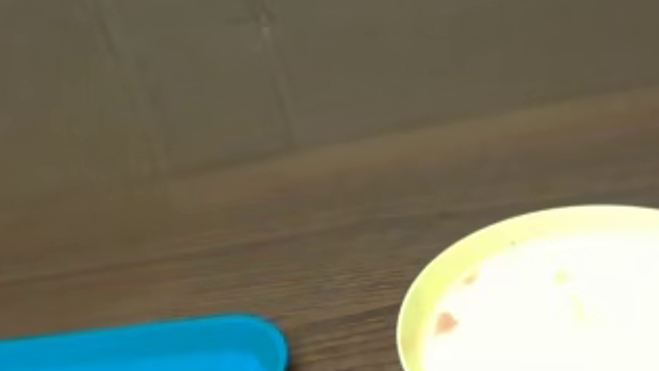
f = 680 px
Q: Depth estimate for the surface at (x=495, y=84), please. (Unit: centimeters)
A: about 60 cm
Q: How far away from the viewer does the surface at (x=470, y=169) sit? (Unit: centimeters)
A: about 53 cm
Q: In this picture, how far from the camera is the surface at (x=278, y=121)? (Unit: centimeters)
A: about 65 cm
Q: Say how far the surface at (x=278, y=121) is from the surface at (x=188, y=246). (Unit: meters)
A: about 0.17 m
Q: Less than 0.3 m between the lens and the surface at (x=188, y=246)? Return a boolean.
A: false
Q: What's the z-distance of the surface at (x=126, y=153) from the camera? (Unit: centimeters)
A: about 69 cm
